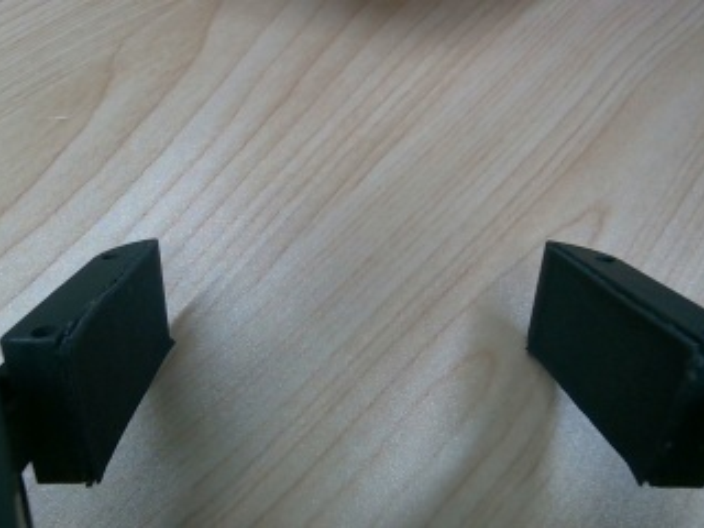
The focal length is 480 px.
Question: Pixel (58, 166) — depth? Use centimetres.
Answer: Around 11.8 centimetres.

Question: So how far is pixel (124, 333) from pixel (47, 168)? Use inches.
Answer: Around 2.8 inches.

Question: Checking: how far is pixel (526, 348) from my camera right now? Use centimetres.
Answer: Around 10.7 centimetres.

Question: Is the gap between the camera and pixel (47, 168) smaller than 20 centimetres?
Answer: Yes.

